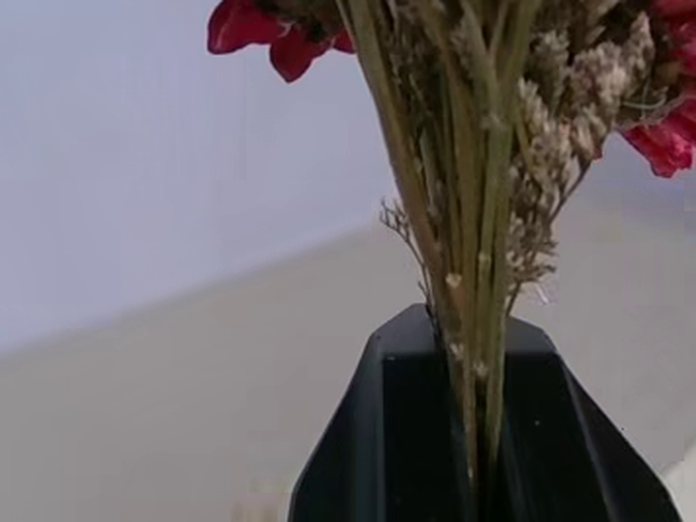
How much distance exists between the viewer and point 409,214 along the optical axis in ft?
0.25

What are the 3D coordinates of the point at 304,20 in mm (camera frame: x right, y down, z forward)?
(-5, -29, 95)

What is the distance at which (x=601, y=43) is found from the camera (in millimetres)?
79

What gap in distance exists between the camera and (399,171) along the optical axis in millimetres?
77

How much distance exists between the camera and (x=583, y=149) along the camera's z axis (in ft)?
0.25

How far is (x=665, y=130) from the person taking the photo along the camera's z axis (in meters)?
0.10

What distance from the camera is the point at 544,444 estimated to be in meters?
0.07

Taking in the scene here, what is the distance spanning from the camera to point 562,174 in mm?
75

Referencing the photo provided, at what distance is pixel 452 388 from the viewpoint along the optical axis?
0.237ft

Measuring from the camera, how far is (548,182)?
74mm

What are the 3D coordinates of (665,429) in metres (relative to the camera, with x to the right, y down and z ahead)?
(0.201, 0.107, 0.479)

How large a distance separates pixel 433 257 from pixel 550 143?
16 mm

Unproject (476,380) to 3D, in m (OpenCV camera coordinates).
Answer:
(0.012, 0.011, 0.071)
